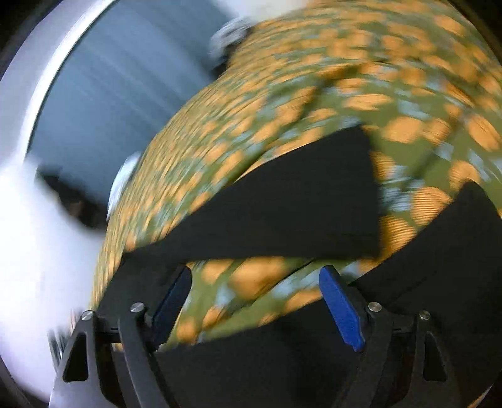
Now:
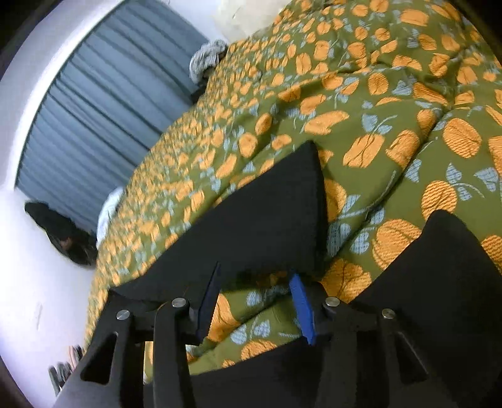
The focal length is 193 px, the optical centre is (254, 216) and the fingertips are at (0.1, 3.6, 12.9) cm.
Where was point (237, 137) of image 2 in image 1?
[276, 106]
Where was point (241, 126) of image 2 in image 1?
[280, 96]
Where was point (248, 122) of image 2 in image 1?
[288, 93]
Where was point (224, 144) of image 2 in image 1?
[260, 111]
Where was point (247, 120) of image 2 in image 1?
[286, 91]
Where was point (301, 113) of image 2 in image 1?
[341, 91]
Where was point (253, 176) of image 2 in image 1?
[297, 143]
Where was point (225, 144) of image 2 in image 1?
[261, 111]
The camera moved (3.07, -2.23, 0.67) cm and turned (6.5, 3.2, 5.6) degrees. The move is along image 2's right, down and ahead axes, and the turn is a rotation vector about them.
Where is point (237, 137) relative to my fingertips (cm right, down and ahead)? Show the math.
Match in image 1: (276, 106)
Lens distortion: too large to triangulate
Depth by eye ≈ 28.1 cm
Right of the camera ≈ -2.6 cm
Down from the camera ≈ -12.2 cm
Offset = (right, down, depth) − fingertips = (-2.6, -12.2, 28.1) − (0.1, 3.6, 12.9) = (-2.7, -15.8, 15.2) cm
Between the fingers? no
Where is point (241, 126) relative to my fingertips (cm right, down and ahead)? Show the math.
Match in image 1: (280, 96)
Lens distortion: too large to triangulate
Depth by eye ≈ 27.4 cm
Right of the camera ≈ -2.0 cm
Down from the camera ≈ -13.9 cm
Offset = (right, down, depth) − fingertips = (-2.0, -13.9, 27.4) − (0.1, 3.6, 12.9) = (-2.1, -17.5, 14.5) cm
Between the fingers? no
